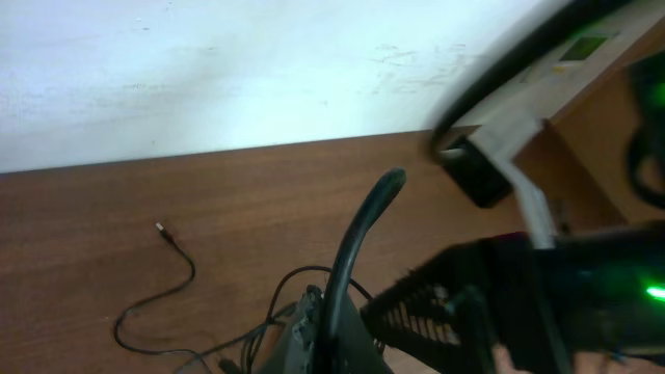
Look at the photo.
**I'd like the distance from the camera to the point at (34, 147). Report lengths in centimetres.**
44.9 centimetres

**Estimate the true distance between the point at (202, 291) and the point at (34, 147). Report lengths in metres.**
0.297 metres

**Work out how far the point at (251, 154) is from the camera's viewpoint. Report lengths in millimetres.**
586 millimetres

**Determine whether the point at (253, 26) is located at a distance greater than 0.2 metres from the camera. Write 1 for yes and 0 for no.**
1

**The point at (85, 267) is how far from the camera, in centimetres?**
43.1 centimetres

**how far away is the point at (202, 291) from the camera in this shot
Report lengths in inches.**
17.7 inches

